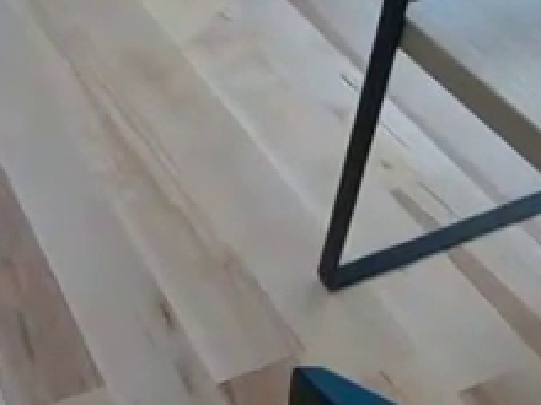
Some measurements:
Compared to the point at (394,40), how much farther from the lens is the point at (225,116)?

~178 mm.

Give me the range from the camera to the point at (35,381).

~332 mm.

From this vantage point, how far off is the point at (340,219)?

~359 mm.

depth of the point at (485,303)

~396 mm.

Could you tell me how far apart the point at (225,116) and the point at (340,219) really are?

~137 mm.

